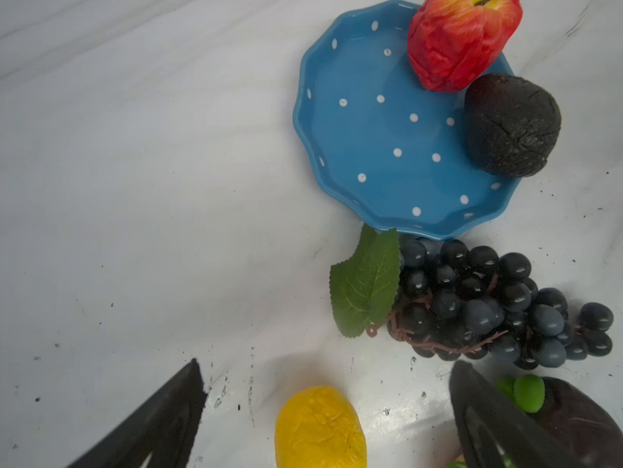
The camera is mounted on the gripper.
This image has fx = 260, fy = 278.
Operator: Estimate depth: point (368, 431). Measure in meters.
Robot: Around 0.188 m
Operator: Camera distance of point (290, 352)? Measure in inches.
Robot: Around 7.7 in
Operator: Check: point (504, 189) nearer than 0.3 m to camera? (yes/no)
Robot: Yes
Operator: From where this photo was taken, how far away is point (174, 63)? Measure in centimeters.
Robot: Around 22.8 cm
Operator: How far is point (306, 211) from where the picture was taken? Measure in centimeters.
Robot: Around 21.0 cm
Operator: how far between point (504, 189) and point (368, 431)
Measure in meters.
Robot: Around 0.199 m
